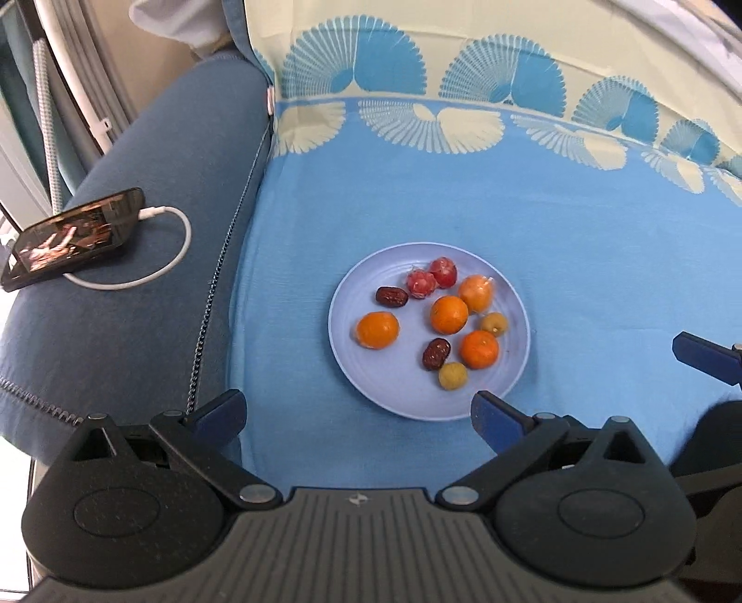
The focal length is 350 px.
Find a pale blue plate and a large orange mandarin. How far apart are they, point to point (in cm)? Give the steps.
Pale blue plate: at (393, 377), depth ≈ 31.1 cm
Large orange mandarin: at (449, 312), depth ≈ 31.7 cm
Difference across the image ≈ 8.0 cm
Depth difference = 31.7 - 31.1 = 0.6 cm
Total distance = √(difference across the image² + depth difference²) = √(8.0² + 0.6²) = 8.0 cm
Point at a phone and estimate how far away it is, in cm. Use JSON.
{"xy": [73, 237], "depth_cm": 20.6}
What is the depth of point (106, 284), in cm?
20.6
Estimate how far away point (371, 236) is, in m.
0.411
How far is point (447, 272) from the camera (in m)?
0.348
